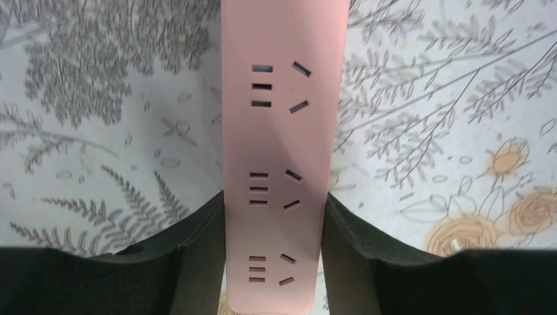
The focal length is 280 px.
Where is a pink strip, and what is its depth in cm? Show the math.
Pixel: (276, 132)
Edges: (224, 157), (330, 157)
Apparent size = 330 − 224 = 106 px
Real size ≈ 4.2 cm
Depth = focal length × real size ÷ apparent size = 280 × 4.2 ÷ 106 = 11.1 cm
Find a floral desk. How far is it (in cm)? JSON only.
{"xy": [79, 132], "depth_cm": 14.2}
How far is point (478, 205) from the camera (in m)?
0.152
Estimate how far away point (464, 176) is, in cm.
14.6
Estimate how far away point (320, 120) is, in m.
0.108
